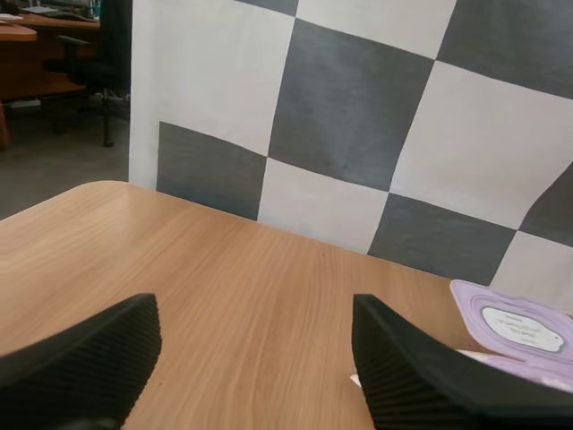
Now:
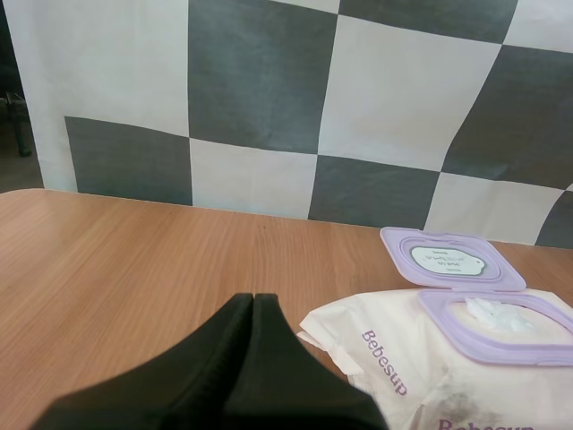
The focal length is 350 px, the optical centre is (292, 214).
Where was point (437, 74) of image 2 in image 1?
[531, 131]
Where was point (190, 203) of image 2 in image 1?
[255, 219]
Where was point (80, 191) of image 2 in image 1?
[158, 190]
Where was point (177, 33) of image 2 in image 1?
[275, 60]
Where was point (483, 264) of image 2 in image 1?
[563, 342]
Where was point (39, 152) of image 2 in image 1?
[131, 150]
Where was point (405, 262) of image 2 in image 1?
[475, 322]
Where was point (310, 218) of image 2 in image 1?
[369, 253]
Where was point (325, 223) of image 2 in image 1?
[385, 262]
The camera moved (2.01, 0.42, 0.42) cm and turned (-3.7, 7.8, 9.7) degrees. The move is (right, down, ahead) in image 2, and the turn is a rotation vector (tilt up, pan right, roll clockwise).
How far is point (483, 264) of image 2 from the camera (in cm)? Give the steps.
Same point in image 1: (563, 342)
Lens distortion: small
Corrected for the turn = (563, 342) rotated by (3.7, -7.8, -9.7) degrees = (504, 268)
Disparity in x = 504 − 483 = 21 px
Pixels from centre = 504 − 292 = 212 px
Depth = (focal length × move right − pixels from centre × move ahead) ÷ disparity = (350 × 2.01 − 212 × 0.42) ÷ 21 = (703.5 − 89.04) ÷ 21 = 614.46 ÷ 21 = 29.3 cm
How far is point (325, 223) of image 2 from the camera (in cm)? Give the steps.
Same point in image 1: (385, 262)
Lens distortion: small
Corrected for the turn = (385, 262) rotated by (3.7, -7.8, -9.7) degrees = (340, 226)
Disparity in x = 340 − 325 = 15 px
Pixels from centre = 340 − 292 = 48 px
Depth = (focal length × move right − pixels from centre × move ahead) ÷ disparity = (350 × 2.01 − 48 × 0.42) ÷ 15 = (703.5 − 20.16) ÷ 15 = 683.34 ÷ 15 = 45.6 cm
